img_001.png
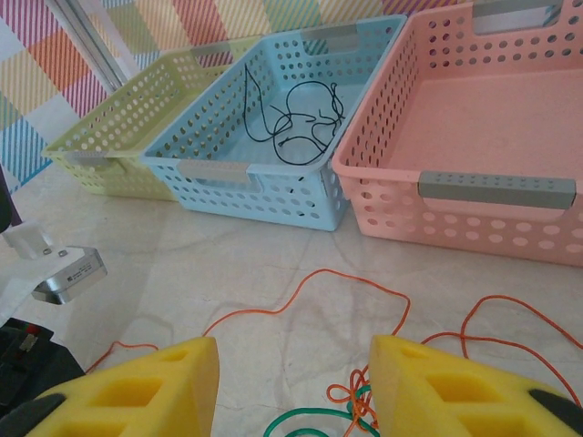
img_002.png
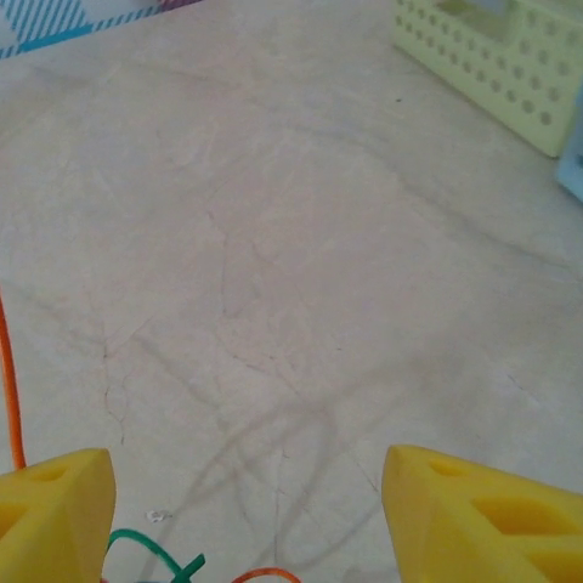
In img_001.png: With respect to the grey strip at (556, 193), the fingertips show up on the left side of the frame.
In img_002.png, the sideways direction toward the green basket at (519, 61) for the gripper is right.
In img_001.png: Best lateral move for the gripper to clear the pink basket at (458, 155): left.
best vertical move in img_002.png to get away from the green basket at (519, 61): down
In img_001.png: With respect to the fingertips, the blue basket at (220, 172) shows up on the left side of the frame.
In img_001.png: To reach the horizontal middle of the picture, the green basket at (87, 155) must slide right.
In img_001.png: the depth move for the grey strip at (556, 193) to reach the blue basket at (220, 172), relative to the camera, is farther
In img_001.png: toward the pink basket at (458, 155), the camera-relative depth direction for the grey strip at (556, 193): farther
